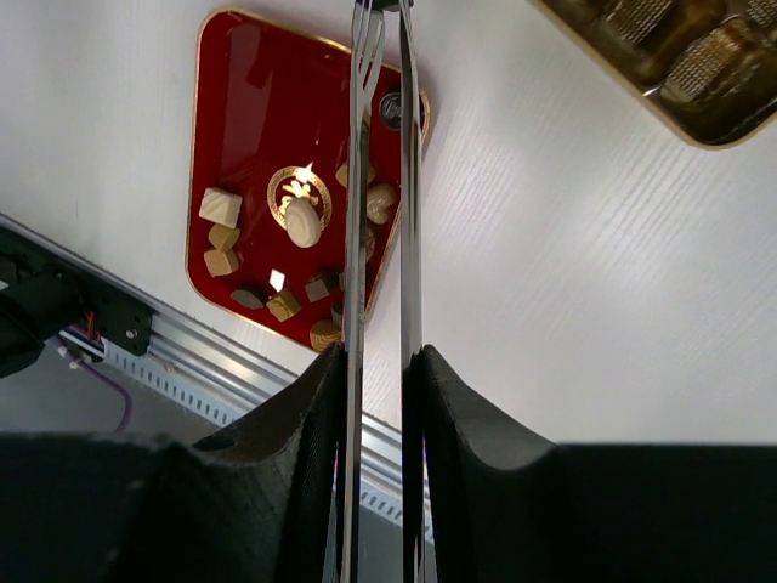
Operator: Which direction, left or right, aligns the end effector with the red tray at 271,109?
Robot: left
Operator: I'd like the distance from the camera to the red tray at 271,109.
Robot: roughly 33.7 centimetres
